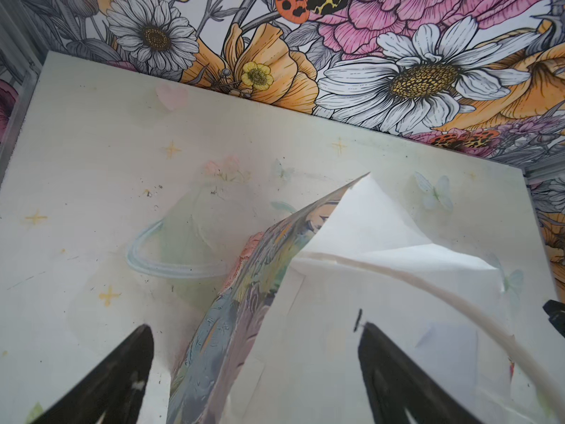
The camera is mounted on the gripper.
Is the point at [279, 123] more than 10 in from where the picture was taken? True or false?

true

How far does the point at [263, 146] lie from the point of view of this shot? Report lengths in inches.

About 17.0 in.

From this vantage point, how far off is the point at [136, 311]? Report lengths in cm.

30.3 cm or so.

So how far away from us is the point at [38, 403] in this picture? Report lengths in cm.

Approximately 24.8 cm.

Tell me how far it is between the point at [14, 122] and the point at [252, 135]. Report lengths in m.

approx 0.366 m

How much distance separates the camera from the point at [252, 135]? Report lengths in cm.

43.0 cm from the camera.

